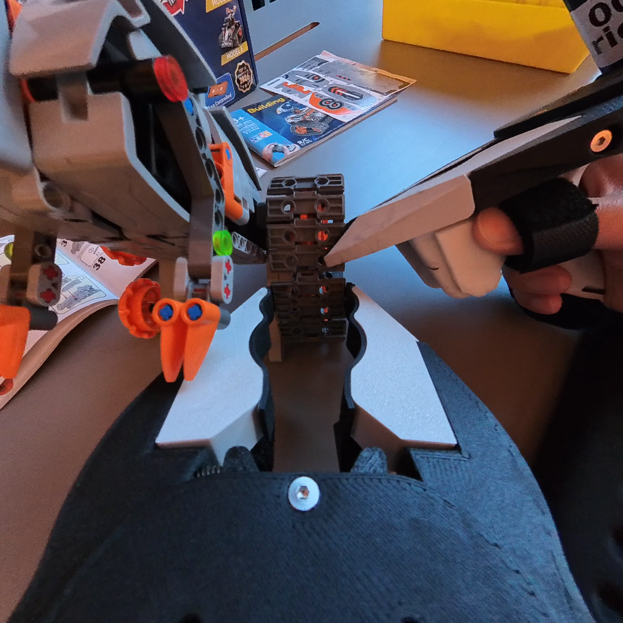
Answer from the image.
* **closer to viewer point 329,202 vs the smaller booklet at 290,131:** point 329,202
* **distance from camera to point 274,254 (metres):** 0.13
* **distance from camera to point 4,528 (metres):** 0.14
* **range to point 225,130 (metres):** 0.12
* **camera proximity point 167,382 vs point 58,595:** point 58,595
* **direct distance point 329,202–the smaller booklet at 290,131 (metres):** 0.24
